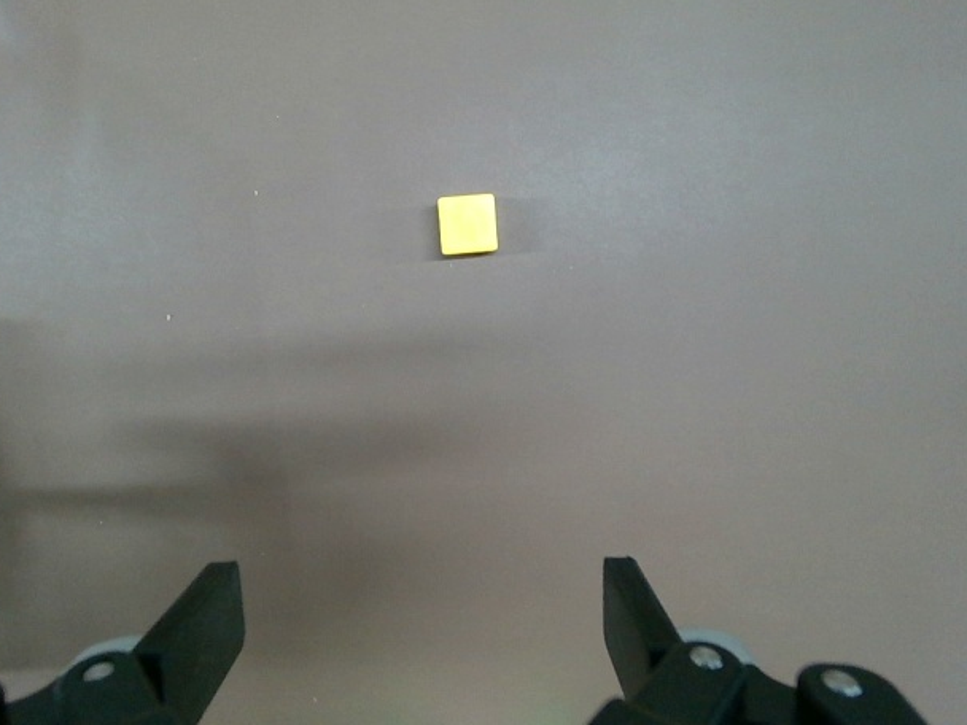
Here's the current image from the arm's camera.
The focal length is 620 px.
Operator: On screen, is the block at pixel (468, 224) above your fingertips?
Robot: Yes
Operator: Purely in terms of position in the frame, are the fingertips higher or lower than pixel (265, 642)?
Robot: Higher
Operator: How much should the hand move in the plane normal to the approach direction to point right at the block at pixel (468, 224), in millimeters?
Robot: Right: 19 mm; up: 122 mm
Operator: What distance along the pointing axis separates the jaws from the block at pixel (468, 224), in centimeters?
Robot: 40.3 cm
